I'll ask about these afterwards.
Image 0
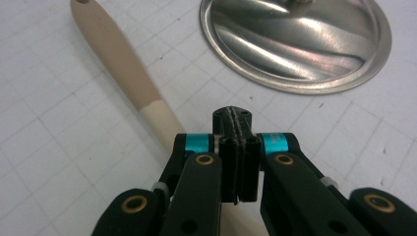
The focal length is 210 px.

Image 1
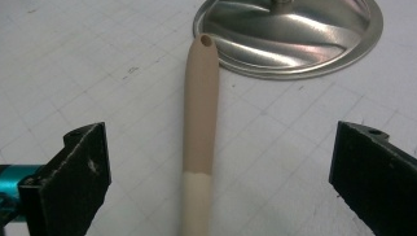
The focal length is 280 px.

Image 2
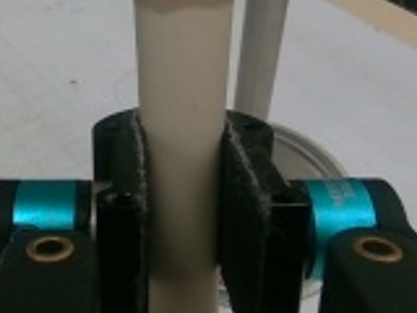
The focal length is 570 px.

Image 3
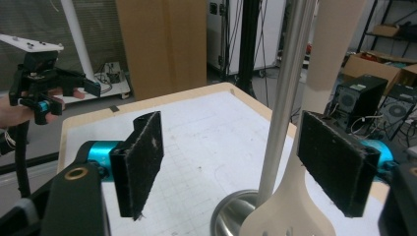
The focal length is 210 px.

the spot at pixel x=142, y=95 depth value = 212 centimeters.
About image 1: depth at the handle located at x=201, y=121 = 17 centimeters.
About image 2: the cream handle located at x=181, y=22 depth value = 8 centimeters.
